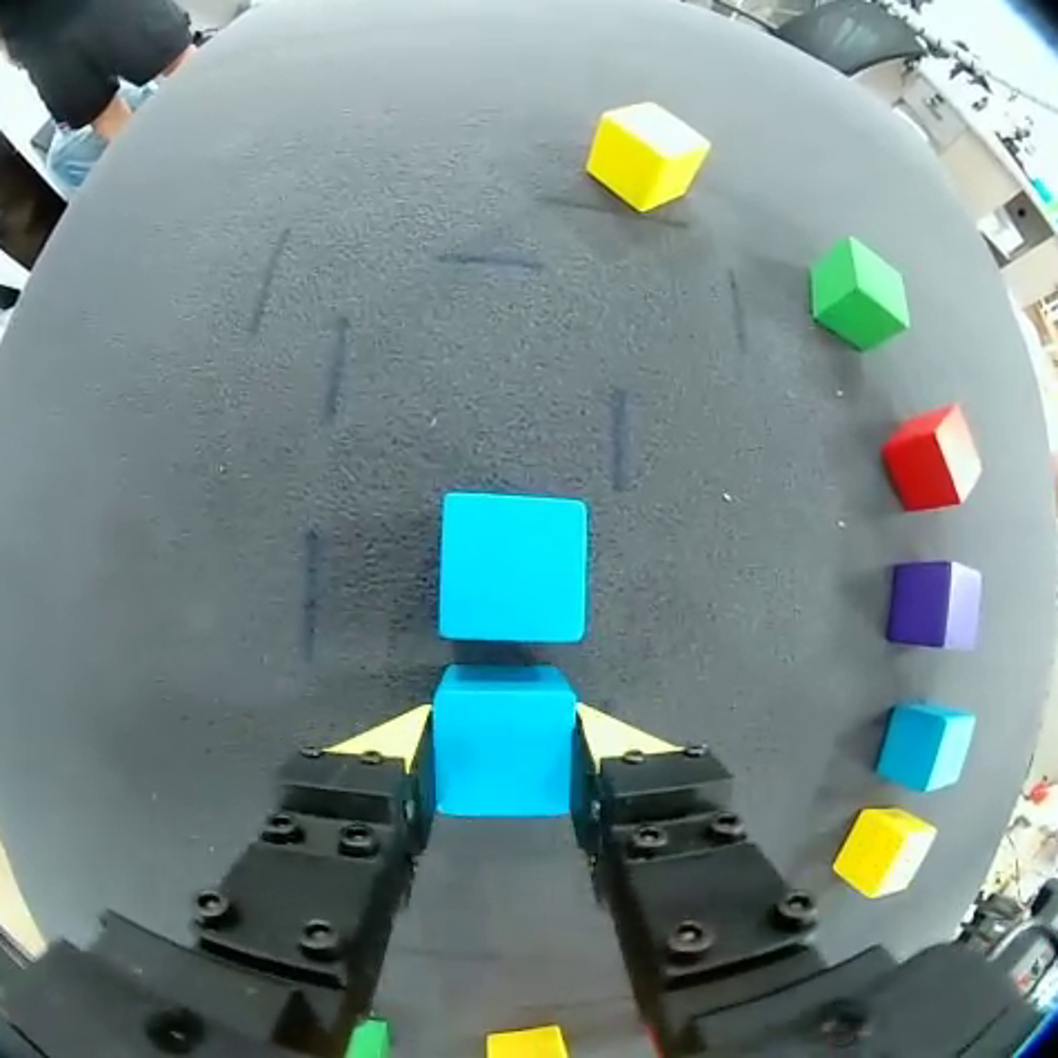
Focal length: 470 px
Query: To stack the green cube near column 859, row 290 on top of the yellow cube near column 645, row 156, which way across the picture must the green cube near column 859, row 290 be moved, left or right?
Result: Left
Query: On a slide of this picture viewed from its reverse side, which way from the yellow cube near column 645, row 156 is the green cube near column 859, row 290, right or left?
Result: Left
